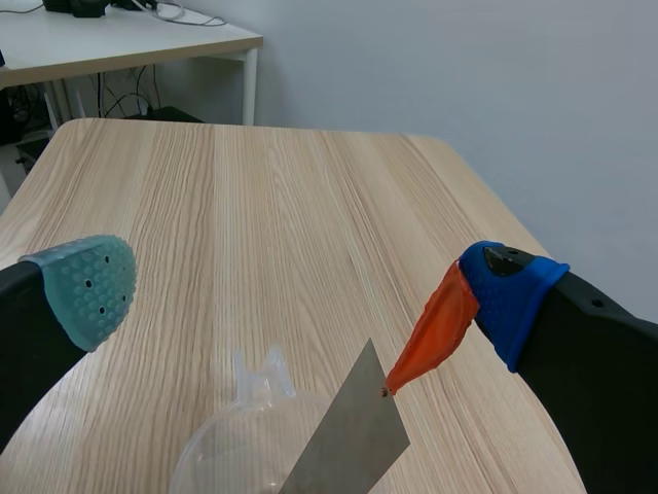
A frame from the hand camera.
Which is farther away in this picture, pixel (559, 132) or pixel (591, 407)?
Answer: Pixel (559, 132).
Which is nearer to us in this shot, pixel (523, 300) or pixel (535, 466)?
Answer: Pixel (523, 300).
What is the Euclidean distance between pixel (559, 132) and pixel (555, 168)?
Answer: Approx. 2.8 inches.
